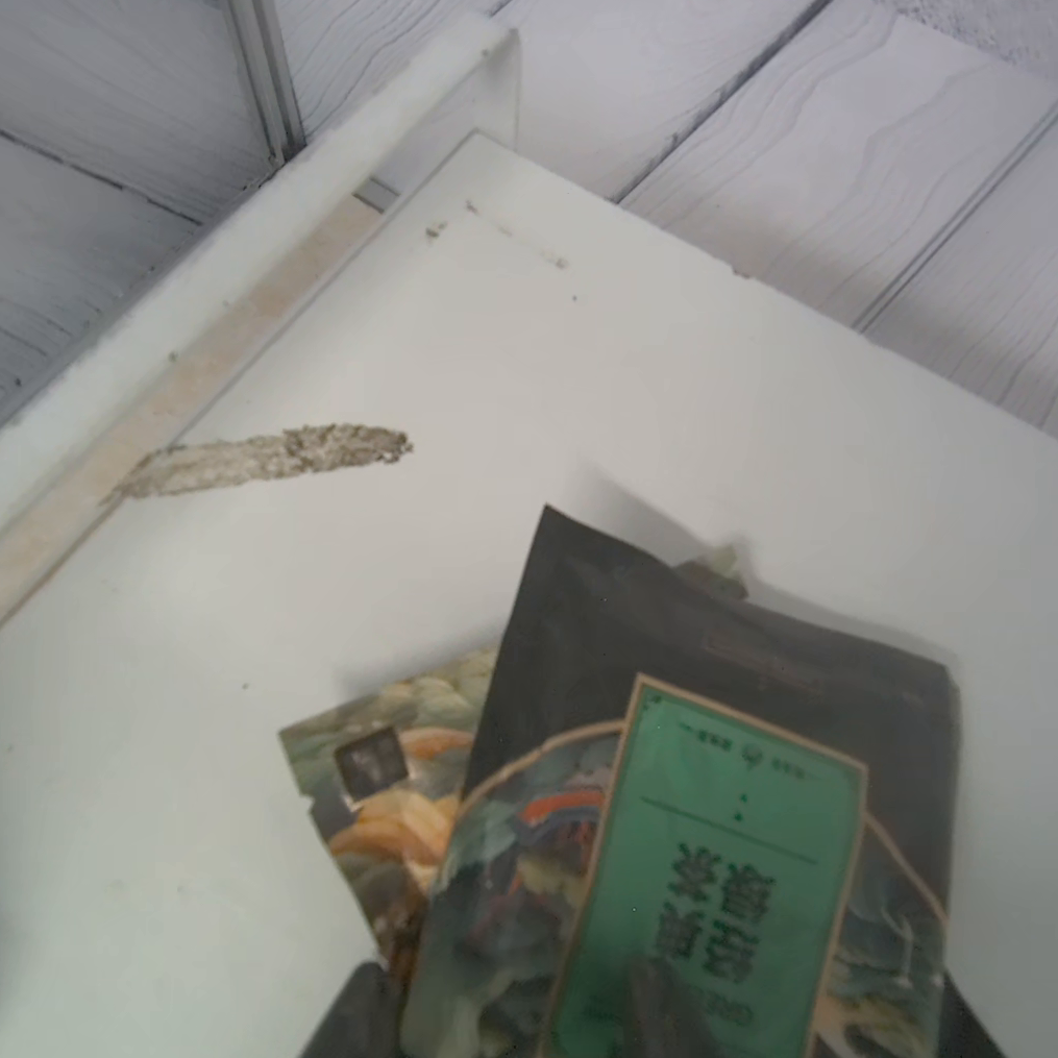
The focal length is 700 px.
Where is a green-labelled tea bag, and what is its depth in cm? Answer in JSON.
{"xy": [711, 863], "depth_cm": 9.4}
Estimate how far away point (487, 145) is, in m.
0.161
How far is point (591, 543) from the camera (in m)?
0.114
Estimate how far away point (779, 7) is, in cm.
36.6
